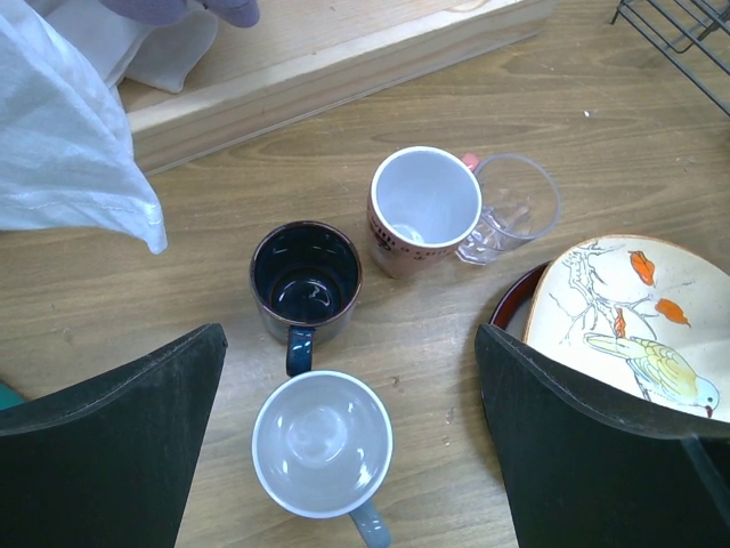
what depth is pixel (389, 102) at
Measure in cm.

39.6 centimeters

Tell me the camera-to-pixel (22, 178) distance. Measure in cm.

14.9 centimeters

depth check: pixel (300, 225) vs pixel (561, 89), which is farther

pixel (561, 89)

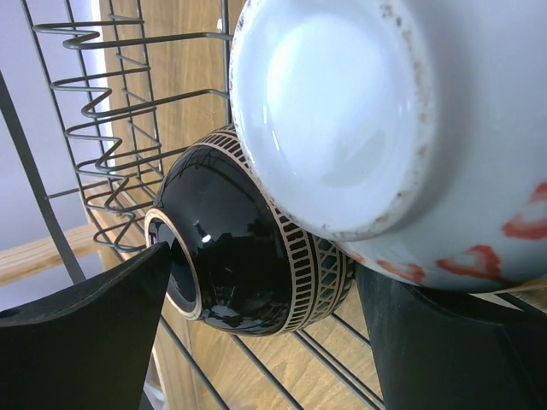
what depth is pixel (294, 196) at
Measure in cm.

7.3 centimeters

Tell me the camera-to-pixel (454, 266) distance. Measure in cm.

6.3 centimeters

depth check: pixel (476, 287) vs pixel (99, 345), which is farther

pixel (99, 345)

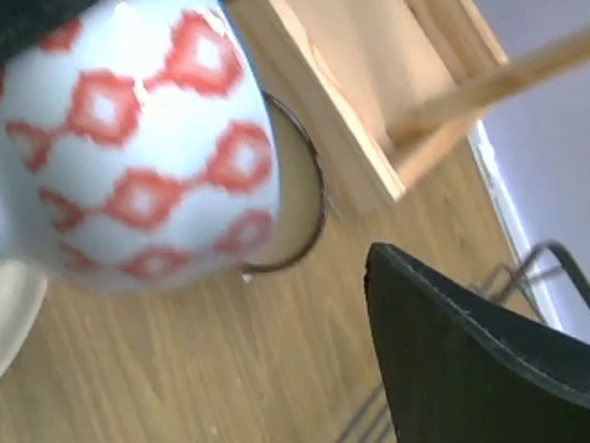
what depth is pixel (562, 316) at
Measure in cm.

67.8 centimeters

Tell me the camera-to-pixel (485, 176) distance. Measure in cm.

66.4 centimeters

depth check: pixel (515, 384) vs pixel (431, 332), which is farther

pixel (431, 332)

